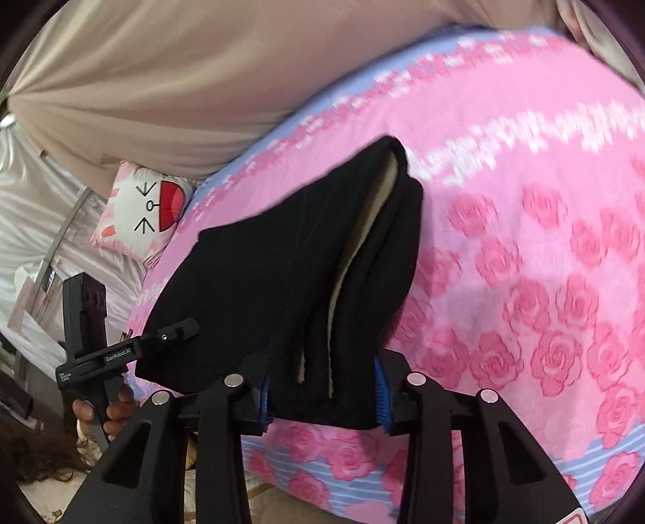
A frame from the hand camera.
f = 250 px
white cartoon-cat cushion visible? (yes/no)
Answer:
Yes.
Quick one: the surface at x=503, y=106 nearer the lens than the surface at x=156, y=274? (yes/no)
Answer:
Yes.
closest to cam between the surface at x=269, y=477 and the surface at x=176, y=88?
Answer:
The surface at x=269, y=477.
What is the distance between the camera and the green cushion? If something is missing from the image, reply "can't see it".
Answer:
can't see it
